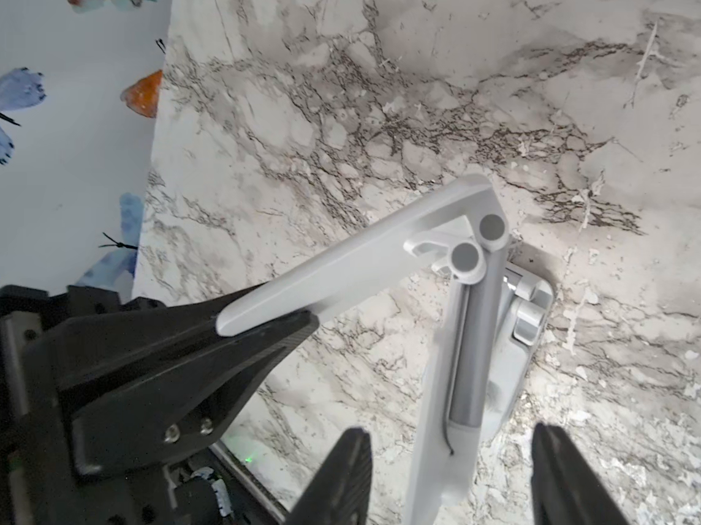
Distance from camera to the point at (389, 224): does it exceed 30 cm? No.
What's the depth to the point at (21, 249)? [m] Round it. 0.60 m.
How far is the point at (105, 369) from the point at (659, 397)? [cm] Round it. 28 cm.
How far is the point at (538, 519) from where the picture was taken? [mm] 87 mm.
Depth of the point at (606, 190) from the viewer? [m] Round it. 0.23 m.
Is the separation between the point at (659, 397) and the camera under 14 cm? No.
